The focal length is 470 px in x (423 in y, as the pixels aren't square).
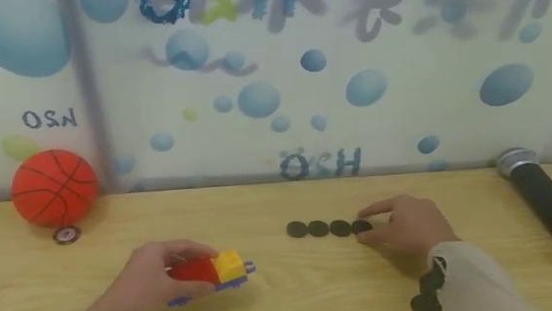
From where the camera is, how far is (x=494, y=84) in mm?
719

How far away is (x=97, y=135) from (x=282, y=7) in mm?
319

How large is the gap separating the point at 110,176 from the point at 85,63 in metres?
0.204

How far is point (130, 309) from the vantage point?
434 millimetres

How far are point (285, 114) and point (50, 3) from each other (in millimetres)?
354

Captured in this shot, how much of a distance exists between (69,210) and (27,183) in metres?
0.070

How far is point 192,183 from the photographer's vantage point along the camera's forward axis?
741 millimetres

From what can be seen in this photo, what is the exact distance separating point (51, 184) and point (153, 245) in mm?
196

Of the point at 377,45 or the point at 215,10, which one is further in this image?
the point at 377,45

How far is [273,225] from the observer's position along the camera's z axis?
0.663 meters

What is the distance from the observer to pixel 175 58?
24.68 inches

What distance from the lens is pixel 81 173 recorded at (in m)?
0.605

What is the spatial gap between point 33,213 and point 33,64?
0.223 meters

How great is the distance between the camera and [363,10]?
24.48 inches

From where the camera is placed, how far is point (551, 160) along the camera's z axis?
79.5cm

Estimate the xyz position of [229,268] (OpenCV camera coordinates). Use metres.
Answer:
(-0.052, 0.140, 0.516)

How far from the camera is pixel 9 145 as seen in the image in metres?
0.643

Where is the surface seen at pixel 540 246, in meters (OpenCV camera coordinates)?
(0.321, 0.126, 0.657)

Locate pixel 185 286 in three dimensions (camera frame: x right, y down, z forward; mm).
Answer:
(-95, 155, 485)
